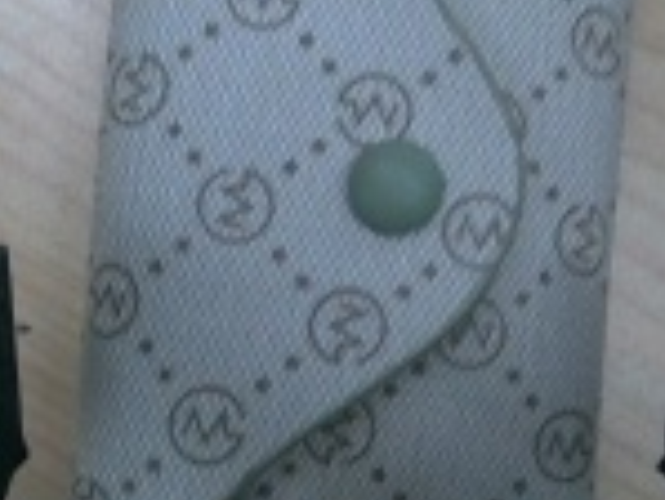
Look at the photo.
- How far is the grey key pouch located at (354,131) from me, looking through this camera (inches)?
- 4.3 inches
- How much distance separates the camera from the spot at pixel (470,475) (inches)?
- 4.5 inches
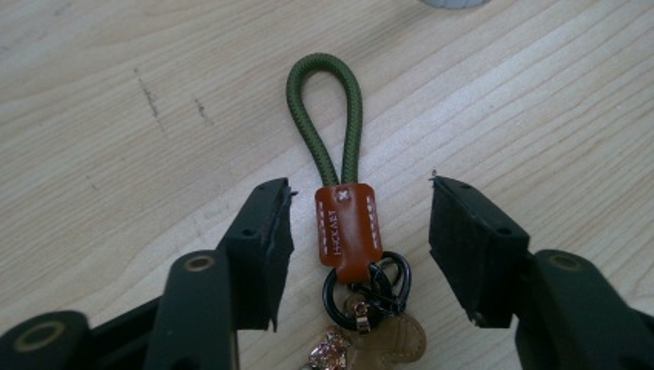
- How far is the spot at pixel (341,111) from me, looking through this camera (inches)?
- 6.1 inches
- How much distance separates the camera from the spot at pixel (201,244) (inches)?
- 5.9 inches
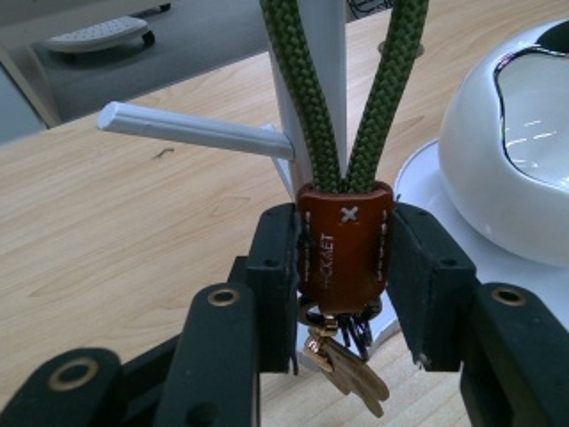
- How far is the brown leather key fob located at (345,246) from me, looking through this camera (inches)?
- 3.6 inches
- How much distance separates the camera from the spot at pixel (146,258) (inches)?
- 10.4 inches
